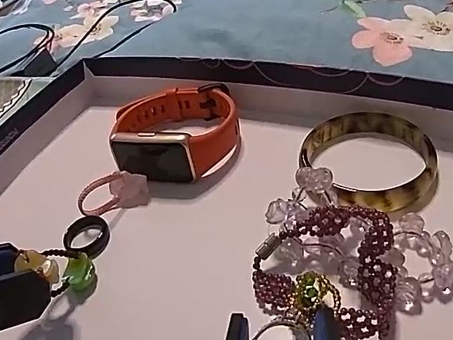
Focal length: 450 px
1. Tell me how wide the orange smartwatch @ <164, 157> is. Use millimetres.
Probably around 62 millimetres.
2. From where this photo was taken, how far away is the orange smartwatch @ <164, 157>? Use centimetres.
Somewhere near 19.9 centimetres.
